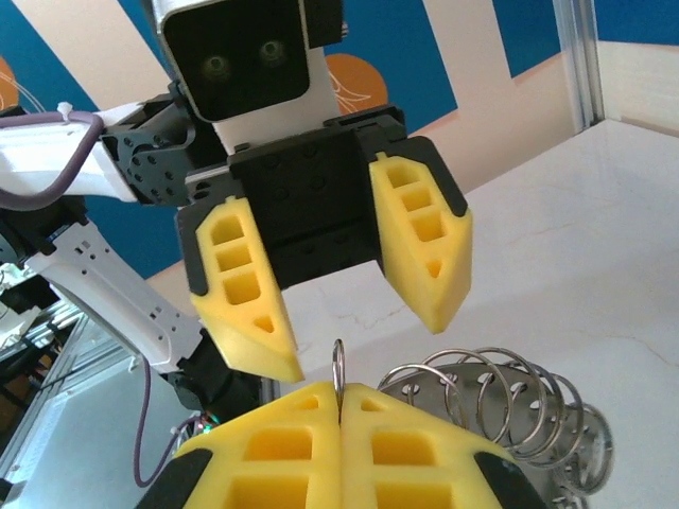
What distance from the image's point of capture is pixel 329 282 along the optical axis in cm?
75.6

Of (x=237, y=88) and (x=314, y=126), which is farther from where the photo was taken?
(x=314, y=126)

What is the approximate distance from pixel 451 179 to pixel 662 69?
0.699 metres

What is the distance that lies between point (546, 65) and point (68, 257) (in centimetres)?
80.9

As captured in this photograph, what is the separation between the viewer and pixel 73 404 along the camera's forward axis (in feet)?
2.705

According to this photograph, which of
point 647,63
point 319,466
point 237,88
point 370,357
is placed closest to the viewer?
point 319,466

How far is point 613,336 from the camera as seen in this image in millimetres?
439

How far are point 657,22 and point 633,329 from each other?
46.4 centimetres

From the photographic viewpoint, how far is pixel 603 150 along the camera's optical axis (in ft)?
2.253

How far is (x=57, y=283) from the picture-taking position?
1.369 feet

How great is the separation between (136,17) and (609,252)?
732mm

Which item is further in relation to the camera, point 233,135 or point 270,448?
point 233,135

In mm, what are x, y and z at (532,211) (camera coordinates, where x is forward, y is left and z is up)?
(653, -306, 68)

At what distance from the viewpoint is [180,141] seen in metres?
0.259

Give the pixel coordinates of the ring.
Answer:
(337,363)

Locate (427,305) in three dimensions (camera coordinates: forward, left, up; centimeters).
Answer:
(12.8, -2.7, -1.6)

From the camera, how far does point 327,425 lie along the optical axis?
2.80 inches

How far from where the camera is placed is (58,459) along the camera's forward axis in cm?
70.9
